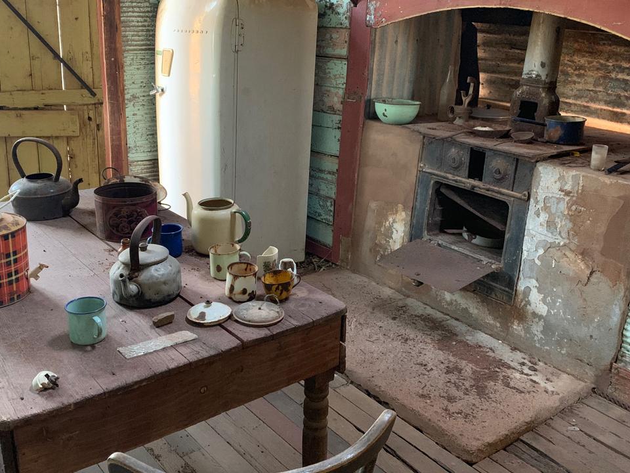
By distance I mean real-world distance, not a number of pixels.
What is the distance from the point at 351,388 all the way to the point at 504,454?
0.77m

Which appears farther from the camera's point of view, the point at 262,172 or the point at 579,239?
the point at 262,172

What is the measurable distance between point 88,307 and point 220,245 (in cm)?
53

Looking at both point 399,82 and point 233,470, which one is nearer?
point 233,470

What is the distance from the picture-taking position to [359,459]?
4.20ft

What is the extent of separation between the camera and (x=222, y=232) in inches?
92.5

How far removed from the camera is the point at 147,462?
259cm

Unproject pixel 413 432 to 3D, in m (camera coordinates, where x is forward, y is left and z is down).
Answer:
(2.93, -0.44, 0.87)

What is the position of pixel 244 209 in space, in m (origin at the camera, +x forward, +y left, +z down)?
(4.29, 0.46, -0.18)

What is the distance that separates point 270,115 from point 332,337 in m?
2.46

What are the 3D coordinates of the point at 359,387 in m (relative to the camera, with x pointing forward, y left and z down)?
(3.24, -0.22, 0.74)

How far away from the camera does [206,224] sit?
234 centimetres

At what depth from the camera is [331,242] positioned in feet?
15.5

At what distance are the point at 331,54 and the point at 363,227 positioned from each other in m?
1.18

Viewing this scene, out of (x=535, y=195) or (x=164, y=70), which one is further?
(x=164, y=70)

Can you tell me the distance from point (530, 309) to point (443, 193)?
2.81ft

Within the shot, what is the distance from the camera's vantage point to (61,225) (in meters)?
2.62

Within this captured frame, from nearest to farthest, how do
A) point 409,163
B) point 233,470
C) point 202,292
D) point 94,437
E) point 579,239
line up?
point 94,437, point 202,292, point 233,470, point 579,239, point 409,163

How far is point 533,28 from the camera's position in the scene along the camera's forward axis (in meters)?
3.73

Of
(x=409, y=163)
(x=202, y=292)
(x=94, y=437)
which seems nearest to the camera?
(x=94, y=437)

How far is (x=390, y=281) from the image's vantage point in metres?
4.35

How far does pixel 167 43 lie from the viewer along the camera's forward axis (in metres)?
4.20

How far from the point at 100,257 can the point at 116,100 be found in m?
2.51
